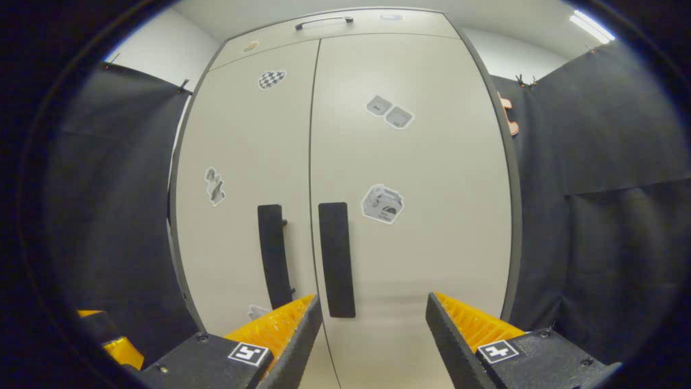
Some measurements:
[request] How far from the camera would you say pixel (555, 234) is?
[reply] It's roughly 61.9 cm from the lens.
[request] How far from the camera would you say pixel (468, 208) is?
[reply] It's roughly 22.7 cm from the lens.
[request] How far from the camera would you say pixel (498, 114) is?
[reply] It's roughly 22.7 cm from the lens.
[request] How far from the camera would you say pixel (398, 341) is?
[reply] It's roughly 22.8 cm from the lens.
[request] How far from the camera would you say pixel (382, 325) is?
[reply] It's roughly 23.3 cm from the lens.
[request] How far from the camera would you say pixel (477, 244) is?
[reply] It's roughly 22.1 cm from the lens.
